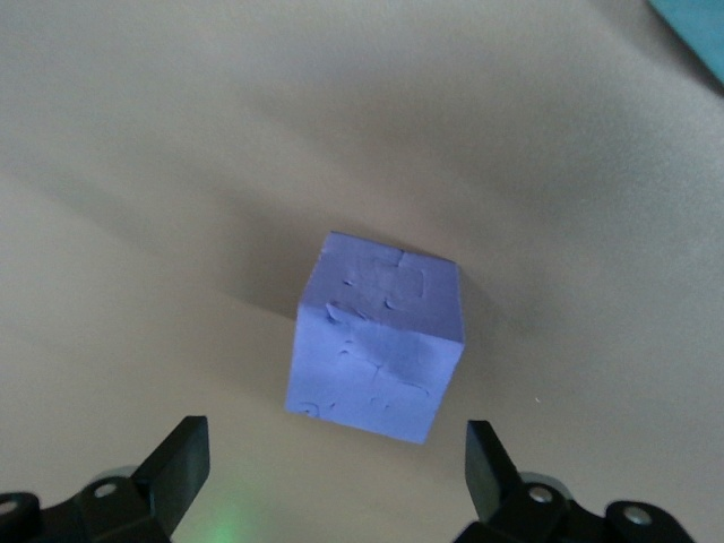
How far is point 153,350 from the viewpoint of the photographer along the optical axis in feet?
0.876

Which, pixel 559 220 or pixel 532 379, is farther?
pixel 532 379

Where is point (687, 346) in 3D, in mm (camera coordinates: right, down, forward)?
(158, 35, 213)

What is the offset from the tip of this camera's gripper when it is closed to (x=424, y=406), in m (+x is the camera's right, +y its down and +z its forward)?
(0.034, -0.010, 0.013)

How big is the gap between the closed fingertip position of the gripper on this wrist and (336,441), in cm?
13.2

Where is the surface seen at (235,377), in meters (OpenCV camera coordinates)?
(-0.080, 0.062, 0.269)

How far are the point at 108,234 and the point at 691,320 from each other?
292mm

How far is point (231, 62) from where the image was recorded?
0.573ft

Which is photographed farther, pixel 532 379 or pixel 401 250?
pixel 532 379

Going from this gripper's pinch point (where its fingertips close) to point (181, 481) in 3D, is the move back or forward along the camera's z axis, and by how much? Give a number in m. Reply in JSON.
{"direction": "back", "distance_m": 0.036}

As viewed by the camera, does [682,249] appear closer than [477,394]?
Yes

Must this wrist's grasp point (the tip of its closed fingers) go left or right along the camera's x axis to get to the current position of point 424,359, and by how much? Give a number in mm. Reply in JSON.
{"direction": "right", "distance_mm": 33}

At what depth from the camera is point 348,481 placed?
0.308 m

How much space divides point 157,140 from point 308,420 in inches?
7.24

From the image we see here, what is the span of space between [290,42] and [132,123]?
8.2cm

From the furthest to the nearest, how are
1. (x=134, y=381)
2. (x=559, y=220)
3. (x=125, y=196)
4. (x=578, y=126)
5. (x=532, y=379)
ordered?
(x=134, y=381), (x=532, y=379), (x=125, y=196), (x=559, y=220), (x=578, y=126)

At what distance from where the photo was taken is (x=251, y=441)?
0.300 metres

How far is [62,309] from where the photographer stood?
260 millimetres

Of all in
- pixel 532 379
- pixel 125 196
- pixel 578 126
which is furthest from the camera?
pixel 532 379

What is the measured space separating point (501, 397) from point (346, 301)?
13.1 cm

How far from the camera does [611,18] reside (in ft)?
0.490

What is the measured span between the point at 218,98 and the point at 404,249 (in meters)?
0.104

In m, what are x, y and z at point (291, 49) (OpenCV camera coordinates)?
(-0.029, -0.088, 0.169)

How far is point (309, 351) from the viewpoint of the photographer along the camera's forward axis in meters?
0.170

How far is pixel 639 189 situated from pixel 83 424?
377 millimetres

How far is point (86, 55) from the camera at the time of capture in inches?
7.13

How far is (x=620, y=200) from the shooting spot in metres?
0.181
